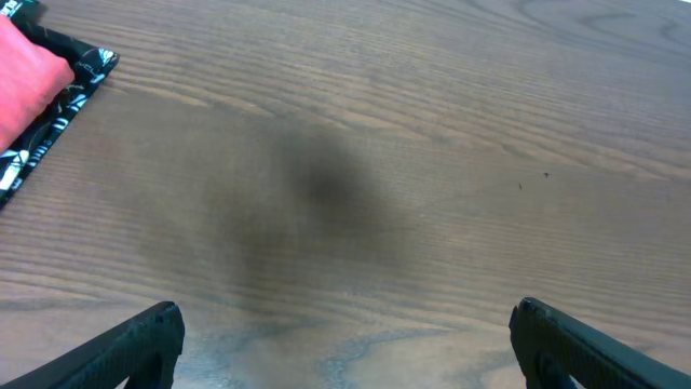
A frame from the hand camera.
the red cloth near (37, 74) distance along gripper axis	19 centimeters
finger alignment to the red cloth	left 22 centimeters, up 4 centimeters
